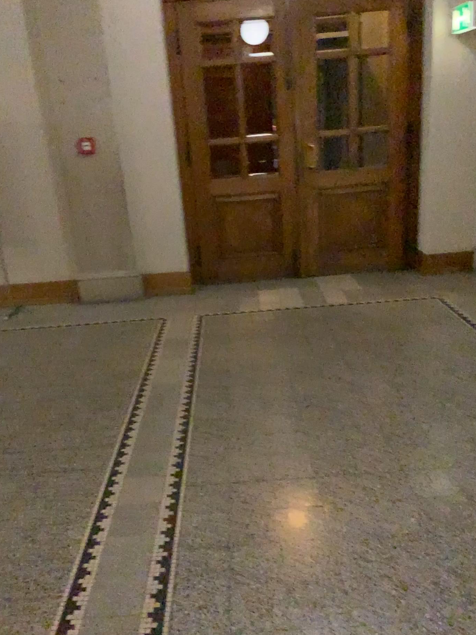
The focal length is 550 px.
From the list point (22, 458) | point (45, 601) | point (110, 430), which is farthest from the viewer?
point (110, 430)

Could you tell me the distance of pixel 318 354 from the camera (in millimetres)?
3894

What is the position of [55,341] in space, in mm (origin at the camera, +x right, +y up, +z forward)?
(-1484, -197, 4505)

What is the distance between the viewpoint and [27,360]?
4.19 m

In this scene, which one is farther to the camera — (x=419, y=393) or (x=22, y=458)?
(x=419, y=393)

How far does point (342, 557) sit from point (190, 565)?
0.56 metres

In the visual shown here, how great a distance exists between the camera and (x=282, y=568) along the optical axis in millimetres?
2044

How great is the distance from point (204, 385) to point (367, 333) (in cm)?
139

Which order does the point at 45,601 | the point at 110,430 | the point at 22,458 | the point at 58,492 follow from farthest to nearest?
the point at 110,430 → the point at 22,458 → the point at 58,492 → the point at 45,601

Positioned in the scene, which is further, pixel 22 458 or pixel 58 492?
pixel 22 458

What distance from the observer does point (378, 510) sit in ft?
7.55

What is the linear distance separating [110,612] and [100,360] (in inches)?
92.1

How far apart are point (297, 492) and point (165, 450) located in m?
0.76

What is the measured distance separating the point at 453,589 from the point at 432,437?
38.3 inches

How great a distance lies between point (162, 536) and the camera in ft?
7.36

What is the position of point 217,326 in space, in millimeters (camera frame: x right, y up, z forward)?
(-174, -71, 4599)

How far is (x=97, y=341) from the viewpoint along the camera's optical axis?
4434mm

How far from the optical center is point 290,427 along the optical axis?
9.82 ft

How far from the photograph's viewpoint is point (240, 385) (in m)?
3.51

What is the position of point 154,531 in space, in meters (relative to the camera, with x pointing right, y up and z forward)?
(-0.34, -0.88, 2.28)

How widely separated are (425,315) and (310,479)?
2.35 meters

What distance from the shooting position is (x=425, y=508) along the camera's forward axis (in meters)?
2.30
